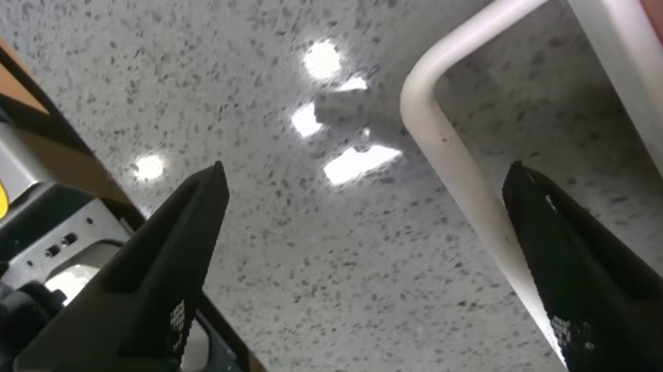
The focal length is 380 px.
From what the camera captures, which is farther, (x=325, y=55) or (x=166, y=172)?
(x=166, y=172)

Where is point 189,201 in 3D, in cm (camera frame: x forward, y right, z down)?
(10.5, -3.9, 0.4)

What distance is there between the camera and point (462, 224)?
0.523 ft

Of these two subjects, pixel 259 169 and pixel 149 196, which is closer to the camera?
pixel 259 169

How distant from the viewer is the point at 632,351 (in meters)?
0.070

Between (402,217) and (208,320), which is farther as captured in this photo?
(208,320)

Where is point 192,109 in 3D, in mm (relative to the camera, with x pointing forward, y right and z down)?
(178, -65, -36)

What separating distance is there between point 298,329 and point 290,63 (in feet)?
0.486

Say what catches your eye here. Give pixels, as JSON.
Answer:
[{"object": "handle", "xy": [466, 173]}]

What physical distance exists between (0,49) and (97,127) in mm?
169

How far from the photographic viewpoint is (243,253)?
0.207 metres

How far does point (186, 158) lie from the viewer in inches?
7.52

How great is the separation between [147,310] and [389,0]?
0.398 feet

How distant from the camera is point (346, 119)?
156 millimetres

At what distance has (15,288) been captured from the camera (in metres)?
0.367

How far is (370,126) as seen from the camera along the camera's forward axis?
0.507ft

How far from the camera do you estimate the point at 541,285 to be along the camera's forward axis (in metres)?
0.105

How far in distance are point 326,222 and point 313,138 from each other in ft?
0.136
